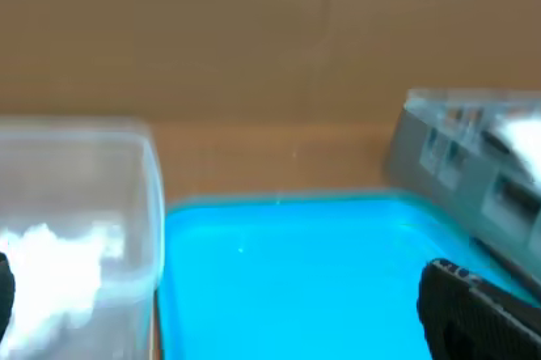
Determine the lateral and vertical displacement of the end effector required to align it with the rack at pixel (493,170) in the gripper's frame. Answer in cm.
Move 26.2 cm right and 14.4 cm down.

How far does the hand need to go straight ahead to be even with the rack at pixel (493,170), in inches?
10.8 in or so.

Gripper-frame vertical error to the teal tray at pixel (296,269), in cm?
It's 21.3 cm down.

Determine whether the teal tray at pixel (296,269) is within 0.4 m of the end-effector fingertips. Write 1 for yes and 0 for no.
1

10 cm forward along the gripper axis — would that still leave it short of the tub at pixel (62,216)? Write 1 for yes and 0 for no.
1

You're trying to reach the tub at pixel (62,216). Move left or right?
Left.

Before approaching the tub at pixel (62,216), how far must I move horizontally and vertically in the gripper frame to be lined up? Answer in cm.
Go 14.6 cm left and 17.8 cm down.

